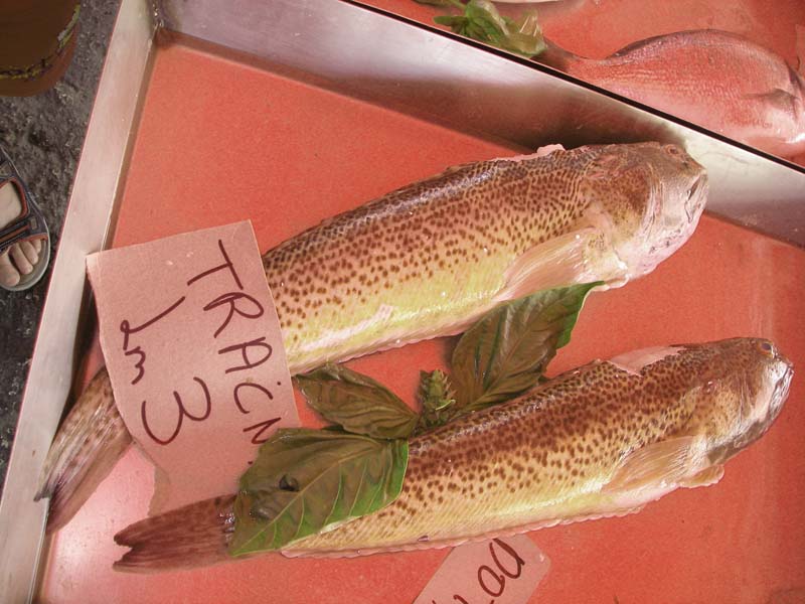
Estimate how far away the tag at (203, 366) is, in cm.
42.7
